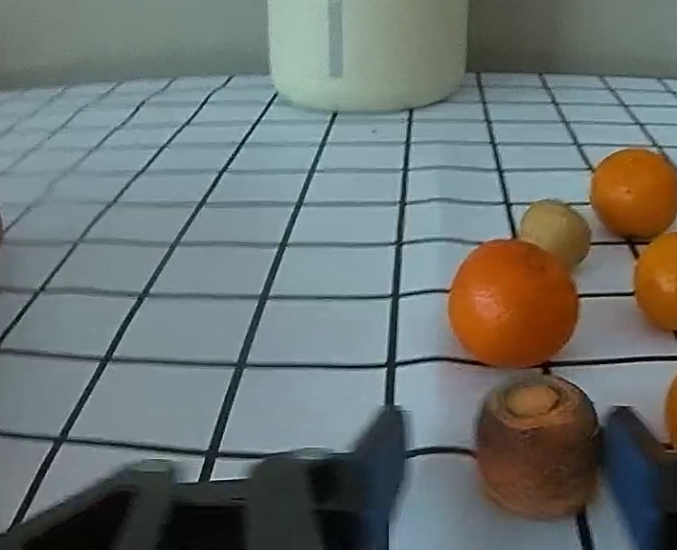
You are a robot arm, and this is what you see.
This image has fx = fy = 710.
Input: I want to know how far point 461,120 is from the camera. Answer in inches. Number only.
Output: 16.7
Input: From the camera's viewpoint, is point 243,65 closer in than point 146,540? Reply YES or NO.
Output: NO
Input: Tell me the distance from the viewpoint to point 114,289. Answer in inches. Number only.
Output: 10.6
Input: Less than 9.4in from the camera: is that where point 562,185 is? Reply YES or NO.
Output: NO
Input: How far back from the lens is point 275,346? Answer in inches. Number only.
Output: 9.1
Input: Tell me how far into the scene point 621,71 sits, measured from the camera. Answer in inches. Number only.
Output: 21.0
